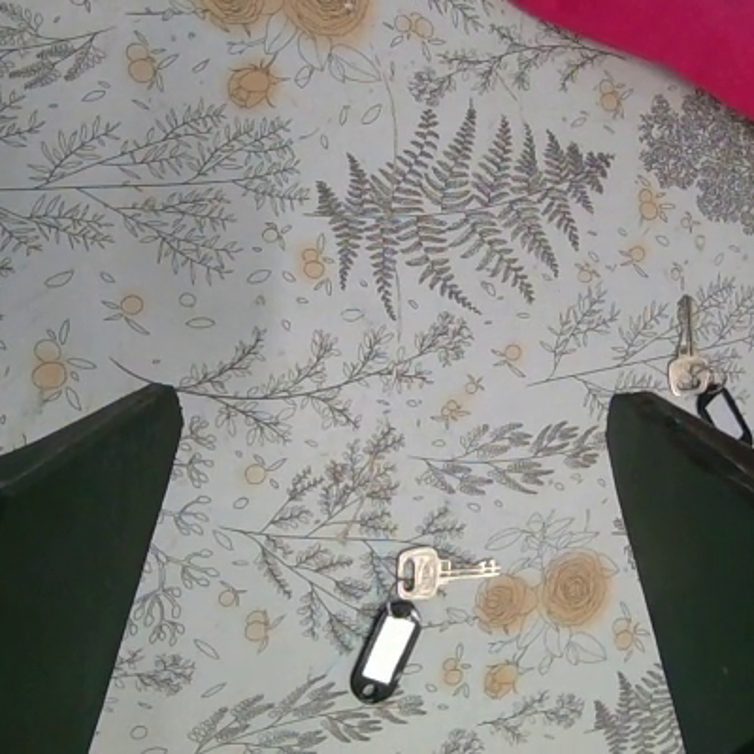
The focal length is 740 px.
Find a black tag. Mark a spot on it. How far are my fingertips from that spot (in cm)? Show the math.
Where the fingertips would meet: pixel (389, 403), depth ≈ 14.9 cm
Black tag: pixel (396, 626), depth ≈ 33.7 cm
Ahead = object depth − fingertip depth = 33.7 − 14.9 = 18.8 cm
Right of the fingertips ≈ -0.1 cm
Down from the fingertips ≈ 12.7 cm
Straight-line distance = √(ahead² + right² + down²) = √(18.8² + (-0.1)² + 12.7²) = 22.7 cm
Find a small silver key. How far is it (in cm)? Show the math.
Location: (423, 570)
Edge pixels: (396, 573), (498, 573)
Size in the image = 498 − 396 = 102 px
True size ≈ 5.1 cm
Distance from the camera = focal length × true size / size in the image = 740 × 5.1 / 102 = 37.0 cm
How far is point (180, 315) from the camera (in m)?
0.309
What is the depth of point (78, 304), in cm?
29.5
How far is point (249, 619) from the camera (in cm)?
31.9
